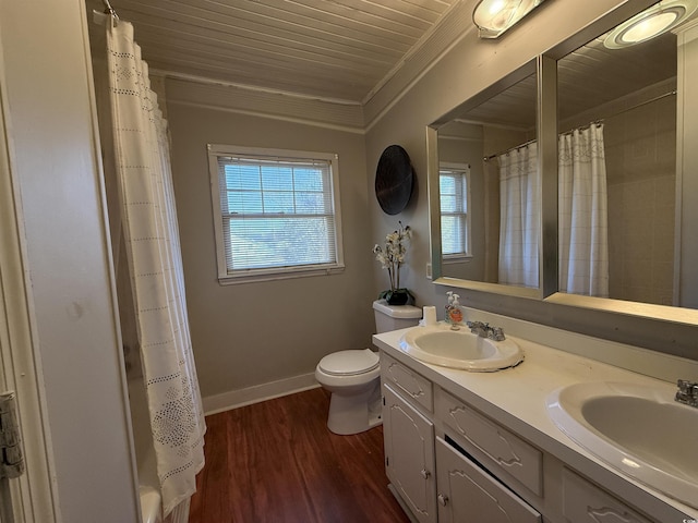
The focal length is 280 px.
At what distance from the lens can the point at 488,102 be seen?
138cm

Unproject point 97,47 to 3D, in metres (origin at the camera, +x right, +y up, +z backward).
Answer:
(-1.16, 0.99, -1.31)

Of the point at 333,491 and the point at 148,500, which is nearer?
the point at 148,500

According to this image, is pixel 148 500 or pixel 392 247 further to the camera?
pixel 392 247

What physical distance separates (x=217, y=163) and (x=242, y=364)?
1.55 meters

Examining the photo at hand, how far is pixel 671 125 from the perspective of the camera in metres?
0.86

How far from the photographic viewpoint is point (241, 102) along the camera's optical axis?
2.11 m

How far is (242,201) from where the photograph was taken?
219 cm

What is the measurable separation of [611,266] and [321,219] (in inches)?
74.5

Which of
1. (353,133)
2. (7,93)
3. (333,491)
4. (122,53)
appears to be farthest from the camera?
(353,133)

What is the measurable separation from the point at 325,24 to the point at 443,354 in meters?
1.85

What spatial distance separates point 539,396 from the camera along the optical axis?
83 centimetres

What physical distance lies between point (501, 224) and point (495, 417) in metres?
0.95

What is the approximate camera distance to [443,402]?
1.01 meters

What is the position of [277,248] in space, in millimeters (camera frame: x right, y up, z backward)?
(-583, 102, -2311)

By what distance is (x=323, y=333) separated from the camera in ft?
8.13

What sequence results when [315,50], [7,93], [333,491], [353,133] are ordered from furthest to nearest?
[353,133], [315,50], [333,491], [7,93]

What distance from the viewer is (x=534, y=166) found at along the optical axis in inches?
47.2

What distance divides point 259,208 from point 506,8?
1.84 metres

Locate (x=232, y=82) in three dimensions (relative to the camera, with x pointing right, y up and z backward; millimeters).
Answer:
(-833, 1287, -2031)

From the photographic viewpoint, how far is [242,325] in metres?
2.22

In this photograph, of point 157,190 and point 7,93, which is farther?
point 157,190

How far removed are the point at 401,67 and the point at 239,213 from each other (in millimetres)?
1543
